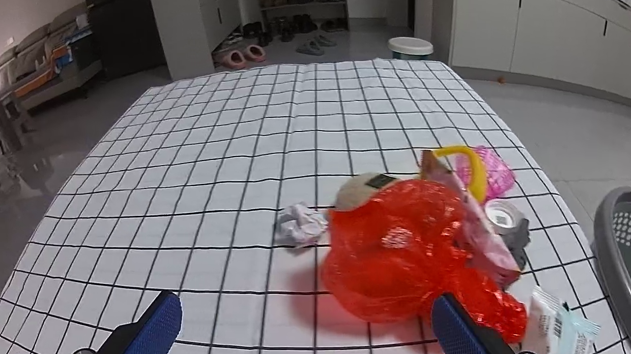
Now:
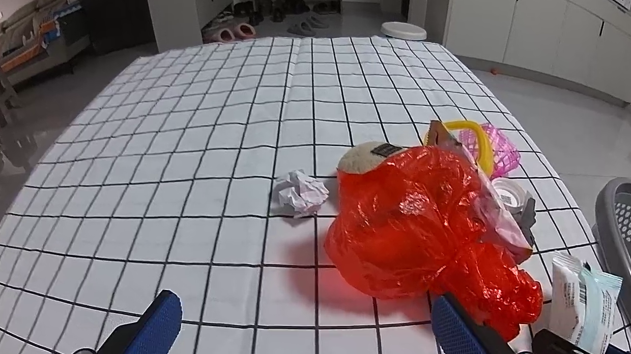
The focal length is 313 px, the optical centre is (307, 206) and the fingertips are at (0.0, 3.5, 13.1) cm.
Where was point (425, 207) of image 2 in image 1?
[407, 240]
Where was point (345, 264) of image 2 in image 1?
[337, 293]
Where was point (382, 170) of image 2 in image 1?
[369, 206]
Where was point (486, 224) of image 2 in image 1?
[475, 249]
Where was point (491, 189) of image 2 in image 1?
[481, 214]
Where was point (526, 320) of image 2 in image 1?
[510, 340]
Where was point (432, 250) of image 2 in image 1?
[415, 279]
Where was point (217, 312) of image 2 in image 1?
[226, 335]
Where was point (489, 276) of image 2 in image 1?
[472, 301]
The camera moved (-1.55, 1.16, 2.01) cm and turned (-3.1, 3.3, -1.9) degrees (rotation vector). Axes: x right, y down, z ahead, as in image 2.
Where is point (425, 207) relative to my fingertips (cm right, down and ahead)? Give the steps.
Match in image 1: (407, 240)
Lens distortion: small
With the camera's turn undone = (407, 240) rotated by (3.1, -3.3, 1.9) degrees = (386, 225)
Shift in x = 386 - 425 = -39 px
Pixels from centre = 386 - 307 = 79 px
Depth = (focal length × move right - pixels from centre × move ahead) / shift = (313 × (-1.55) - 79 × 2.01) / (-39) = (-485.15 - 158.79) / (-39) = -643.94 / (-39) = 16.5 cm
Right of the camera ≈ 6.5 cm
Down from the camera ≈ 0.0 cm
From the fingertips = (right, down, depth) - fingertips = (6.5, 0.0, 16.5) - (0.0, 3.5, 13.1) = (6.5, -3.5, 3.4) cm
Would the fingertips close on that exact spot? no
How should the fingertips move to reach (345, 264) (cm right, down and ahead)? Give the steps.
Match in image 1: (337, 293)
Lens distortion: small
With the camera's turn undone = (337, 293) rotated by (3.1, -3.3, 1.9) degrees = (316, 275)
Shift in x = 316 - 345 = -29 px
Pixels from centre = 316 - 307 = 9 px
Depth = (focal length × move right - pixels from centre × move ahead) / shift = (313 × (-1.55) - 9 × 2.01) / (-29) = (-485.15 - 18.09) / (-29) = -503.24 / (-29) = 17.4 cm
Right of the camera = (x - centre x) × depth / focal length = (345 - 307) × 17.4 / 313 = 2.1 cm
Down from the camera = (y - centre y) × depth / focal length = (264 - 206) × 17.4 / 313 = 3.2 cm
From the fingertips = (right, down, depth) - fingertips = (2.1, 3.2, 17.4) - (0.0, 3.5, 13.1) = (2.1, -0.3, 4.3) cm
Would the fingertips close on that exact spot? no
